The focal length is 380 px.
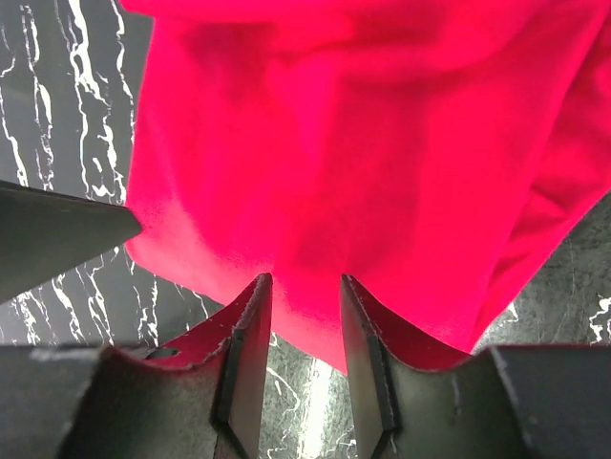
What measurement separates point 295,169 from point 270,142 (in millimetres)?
18

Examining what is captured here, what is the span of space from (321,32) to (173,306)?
223mm

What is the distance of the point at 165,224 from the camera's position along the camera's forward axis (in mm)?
192

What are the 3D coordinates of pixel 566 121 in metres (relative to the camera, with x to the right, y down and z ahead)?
(0.089, -0.038, 0.128)

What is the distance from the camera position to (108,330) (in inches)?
13.60

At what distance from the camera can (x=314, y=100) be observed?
15.9 centimetres

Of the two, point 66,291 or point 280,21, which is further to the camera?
point 66,291

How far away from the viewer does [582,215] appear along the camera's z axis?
0.138 m

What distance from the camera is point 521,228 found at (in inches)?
5.65

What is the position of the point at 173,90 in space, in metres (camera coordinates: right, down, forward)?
(-0.066, -0.069, 0.180)

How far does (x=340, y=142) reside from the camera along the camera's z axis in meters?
0.158

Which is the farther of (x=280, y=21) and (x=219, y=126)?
(x=219, y=126)

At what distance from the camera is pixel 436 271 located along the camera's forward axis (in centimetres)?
15.3

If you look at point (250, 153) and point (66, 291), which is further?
point (66, 291)

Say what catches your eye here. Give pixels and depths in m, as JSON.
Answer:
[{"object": "red hem", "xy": [363, 163], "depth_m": 0.157}]

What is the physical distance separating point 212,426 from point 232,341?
2.3 centimetres

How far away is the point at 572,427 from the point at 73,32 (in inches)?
12.39

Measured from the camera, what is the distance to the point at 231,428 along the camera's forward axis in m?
0.071
